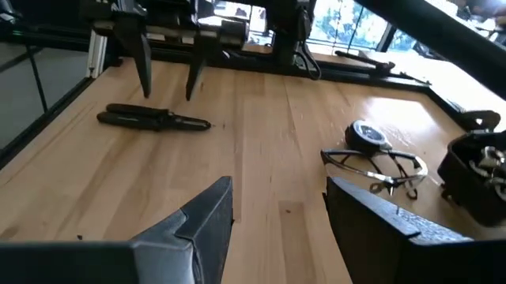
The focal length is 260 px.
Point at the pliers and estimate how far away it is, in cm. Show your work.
Position in the image: (127, 115)
Edges: (100, 113), (210, 126)
Size in the image = sqrt((210 - 100)**2 + (126 - 113)**2) = 111 px
Actual size ~ 16.4 cm
Distance = focal length * actual size / size in the image = 260 * 16.4 / 111 = 38.4 cm
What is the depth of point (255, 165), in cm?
35.2
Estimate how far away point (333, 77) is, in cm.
60.2
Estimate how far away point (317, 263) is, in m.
0.256
